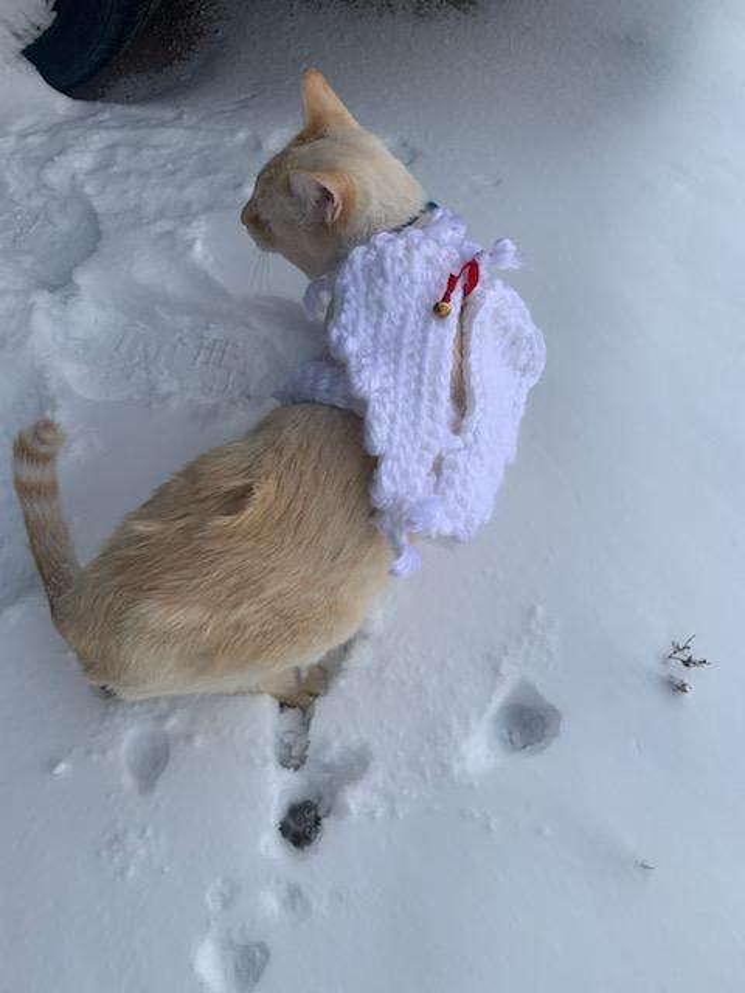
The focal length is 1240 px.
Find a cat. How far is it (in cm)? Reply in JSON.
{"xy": [247, 498], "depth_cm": 73.1}
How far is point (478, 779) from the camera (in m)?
0.81
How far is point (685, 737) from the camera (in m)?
0.84
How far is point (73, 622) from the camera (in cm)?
74.7
